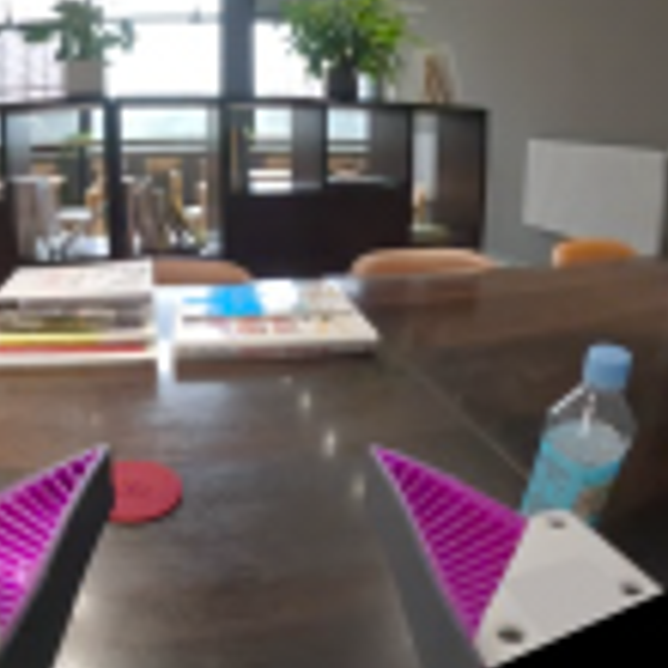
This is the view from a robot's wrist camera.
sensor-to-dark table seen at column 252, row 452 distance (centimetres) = 50.6
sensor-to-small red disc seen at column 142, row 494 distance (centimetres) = 41.9
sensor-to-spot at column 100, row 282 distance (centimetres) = 74.7
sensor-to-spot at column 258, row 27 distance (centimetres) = 558.6
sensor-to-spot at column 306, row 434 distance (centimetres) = 54.6
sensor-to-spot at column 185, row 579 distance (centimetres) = 34.0
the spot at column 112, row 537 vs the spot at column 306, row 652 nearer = spot at column 306, row 652
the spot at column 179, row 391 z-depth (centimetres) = 61.1
